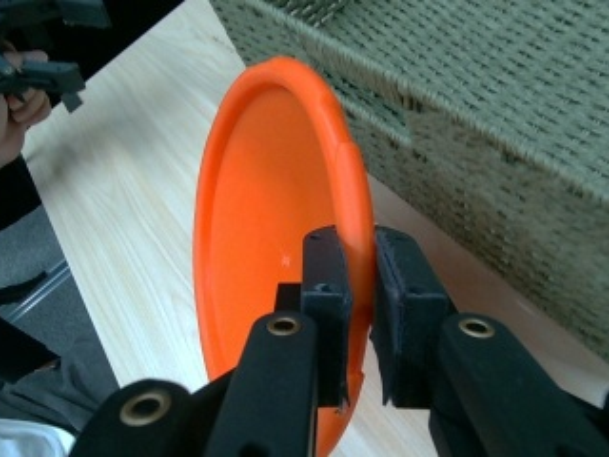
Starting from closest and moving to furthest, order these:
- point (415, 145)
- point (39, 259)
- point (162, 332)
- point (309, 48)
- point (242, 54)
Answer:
point (415, 145), point (309, 48), point (162, 332), point (242, 54), point (39, 259)

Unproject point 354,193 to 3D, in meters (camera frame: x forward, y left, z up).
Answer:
(0.091, -0.011, 0.008)

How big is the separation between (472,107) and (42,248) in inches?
61.46

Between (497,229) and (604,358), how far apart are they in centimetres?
8.6

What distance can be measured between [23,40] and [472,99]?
40.0 centimetres

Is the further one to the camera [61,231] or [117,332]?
[61,231]

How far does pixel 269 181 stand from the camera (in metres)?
0.17

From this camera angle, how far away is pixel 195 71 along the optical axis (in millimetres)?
463

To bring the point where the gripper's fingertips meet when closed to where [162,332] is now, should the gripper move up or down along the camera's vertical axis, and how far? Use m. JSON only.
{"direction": "down", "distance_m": 0.073}

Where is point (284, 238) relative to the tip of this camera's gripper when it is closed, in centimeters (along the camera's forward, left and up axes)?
(5.7, 1.9, 0.2)

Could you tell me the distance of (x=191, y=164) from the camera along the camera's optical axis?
0.40 metres

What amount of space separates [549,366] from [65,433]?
1.312 feet

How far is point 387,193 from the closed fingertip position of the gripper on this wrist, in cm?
20.2

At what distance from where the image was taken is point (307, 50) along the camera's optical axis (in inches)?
9.81

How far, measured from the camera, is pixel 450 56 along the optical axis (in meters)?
0.34

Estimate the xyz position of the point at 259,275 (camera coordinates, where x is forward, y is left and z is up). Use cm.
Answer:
(18.6, 2.0, -2.1)

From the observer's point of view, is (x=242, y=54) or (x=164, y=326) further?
(x=242, y=54)

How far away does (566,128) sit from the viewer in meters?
0.28

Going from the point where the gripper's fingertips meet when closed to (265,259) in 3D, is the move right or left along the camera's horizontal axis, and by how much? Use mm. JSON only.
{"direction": "left", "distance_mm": 28}

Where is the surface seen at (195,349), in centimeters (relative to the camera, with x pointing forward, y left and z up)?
(30.3, 7.9, -8.8)

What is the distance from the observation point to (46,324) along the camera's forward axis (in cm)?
131.3

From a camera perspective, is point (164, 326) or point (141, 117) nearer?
point (164, 326)

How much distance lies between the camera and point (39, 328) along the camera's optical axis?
1316 mm

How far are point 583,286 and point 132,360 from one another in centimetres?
29.9

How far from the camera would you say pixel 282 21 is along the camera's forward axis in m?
0.25

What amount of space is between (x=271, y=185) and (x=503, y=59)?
0.833 feet

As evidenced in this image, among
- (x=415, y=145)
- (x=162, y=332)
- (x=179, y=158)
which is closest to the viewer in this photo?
(x=415, y=145)
